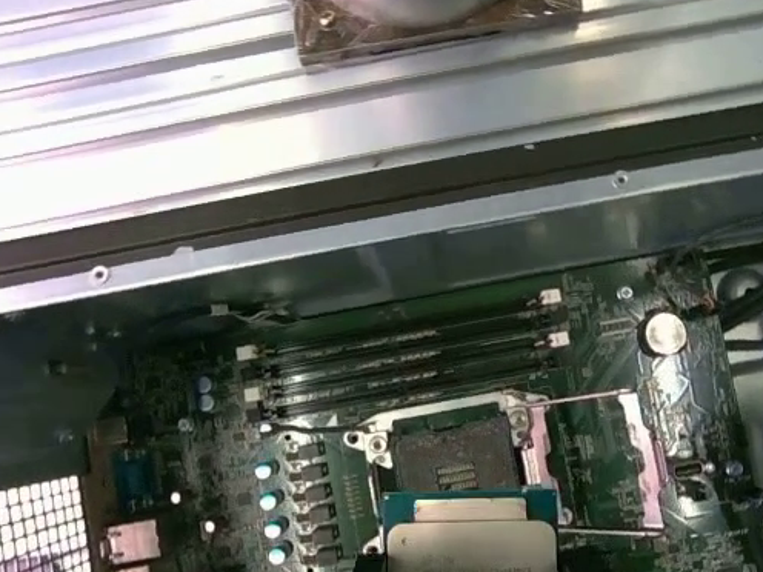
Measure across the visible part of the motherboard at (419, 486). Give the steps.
True size ≈ 29.6 cm
Opposite edges: (118, 527), (745, 442)
Size in the image = √((745 - 118)² + (527 - 442)²) = 633 px
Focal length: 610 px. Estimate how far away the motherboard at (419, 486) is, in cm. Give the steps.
Distance from the camera = focal length × true size / size in the image = 610 × 29.6 / 633 = 28.5 cm
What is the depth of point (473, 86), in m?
0.342
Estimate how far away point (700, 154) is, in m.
0.158
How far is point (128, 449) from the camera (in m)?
0.301
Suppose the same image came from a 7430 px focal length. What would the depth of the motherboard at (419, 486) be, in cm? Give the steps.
Distance from the camera = focal length × true size / size in the image = 7430 × 29.6 / 633 = 347.4 cm
